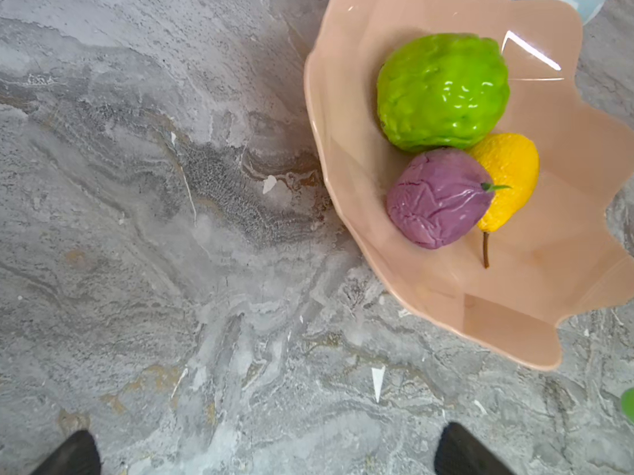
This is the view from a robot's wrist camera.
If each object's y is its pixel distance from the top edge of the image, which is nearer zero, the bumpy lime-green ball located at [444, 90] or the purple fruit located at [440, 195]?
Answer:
The bumpy lime-green ball.
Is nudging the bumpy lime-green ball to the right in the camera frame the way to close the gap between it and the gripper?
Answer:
No.
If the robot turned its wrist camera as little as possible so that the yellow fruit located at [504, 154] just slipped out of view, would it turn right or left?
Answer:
Left.
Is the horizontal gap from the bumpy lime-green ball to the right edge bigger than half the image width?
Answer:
No.
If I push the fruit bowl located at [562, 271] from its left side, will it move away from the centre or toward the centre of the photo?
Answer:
Away from the centre.
